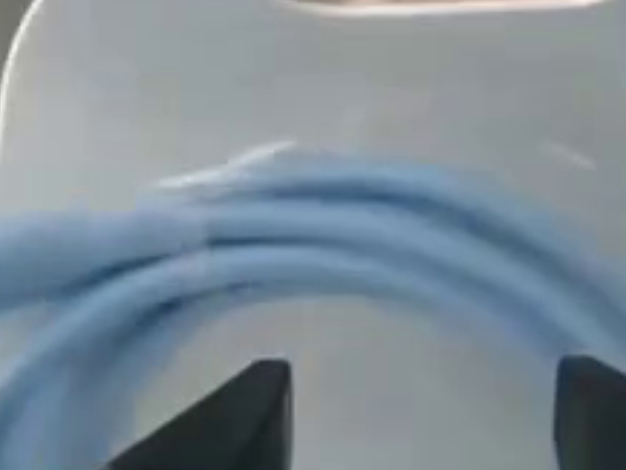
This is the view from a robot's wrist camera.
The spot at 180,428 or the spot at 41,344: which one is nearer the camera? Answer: the spot at 180,428
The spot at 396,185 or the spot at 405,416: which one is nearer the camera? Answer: the spot at 396,185
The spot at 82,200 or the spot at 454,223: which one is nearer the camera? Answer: the spot at 454,223
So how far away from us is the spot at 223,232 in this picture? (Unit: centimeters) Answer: 15.2 cm
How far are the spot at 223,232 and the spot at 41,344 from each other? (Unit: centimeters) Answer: 3.6 cm
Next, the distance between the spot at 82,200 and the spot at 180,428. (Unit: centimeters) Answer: 8.9 cm
